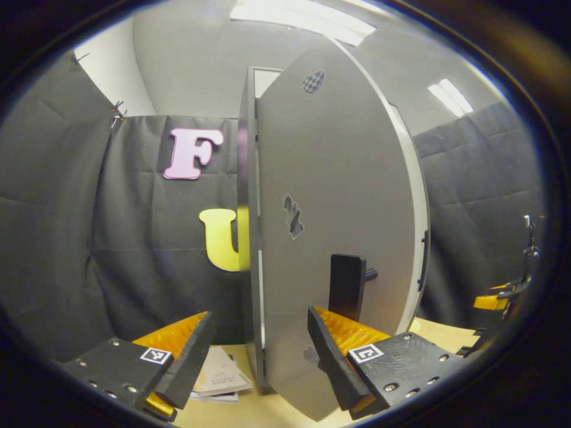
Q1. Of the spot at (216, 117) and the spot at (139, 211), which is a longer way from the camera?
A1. the spot at (216, 117)

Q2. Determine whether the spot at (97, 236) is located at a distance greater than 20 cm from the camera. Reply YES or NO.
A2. YES

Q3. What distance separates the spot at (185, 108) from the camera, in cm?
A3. 188.5 cm

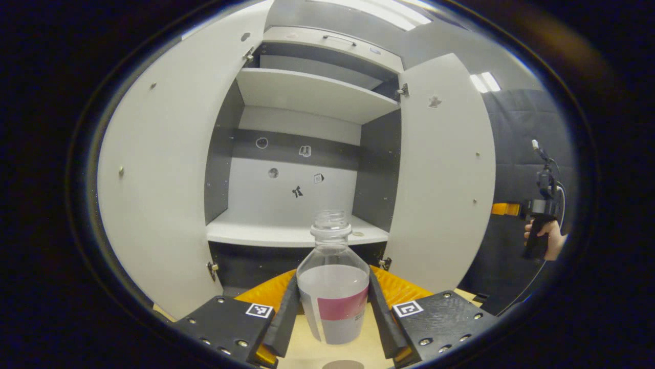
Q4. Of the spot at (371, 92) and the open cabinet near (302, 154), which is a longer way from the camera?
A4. the open cabinet near (302, 154)

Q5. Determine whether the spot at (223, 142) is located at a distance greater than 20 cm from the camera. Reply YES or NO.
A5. YES

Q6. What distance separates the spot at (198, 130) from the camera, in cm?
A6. 20.3 cm

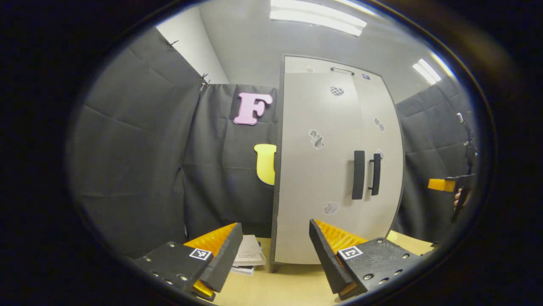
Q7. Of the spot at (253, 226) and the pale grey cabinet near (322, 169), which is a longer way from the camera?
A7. the spot at (253, 226)

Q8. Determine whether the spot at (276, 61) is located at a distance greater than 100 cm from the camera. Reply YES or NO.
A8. YES

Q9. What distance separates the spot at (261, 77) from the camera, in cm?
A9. 223.0 cm

